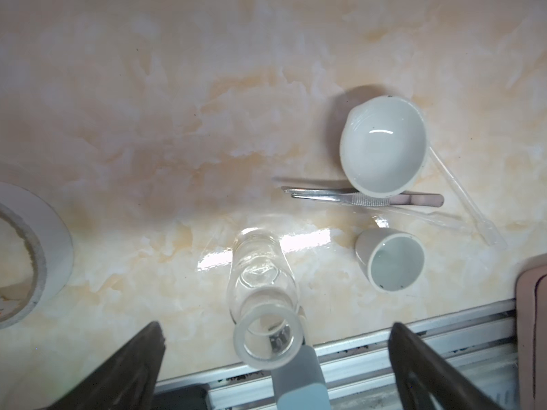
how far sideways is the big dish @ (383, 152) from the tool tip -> I'd say 8.4 cm to the right.
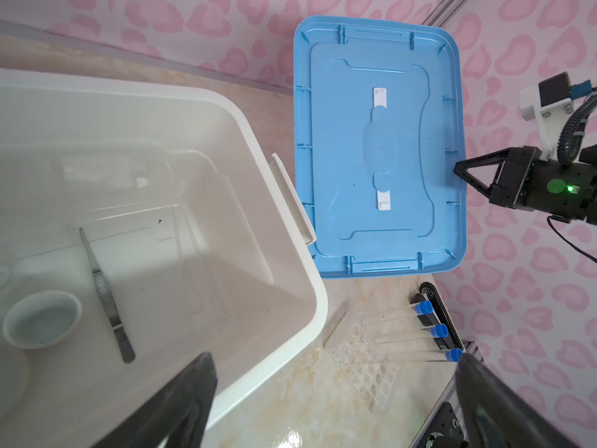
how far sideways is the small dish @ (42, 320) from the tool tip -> I'd say 24.9 cm to the left.
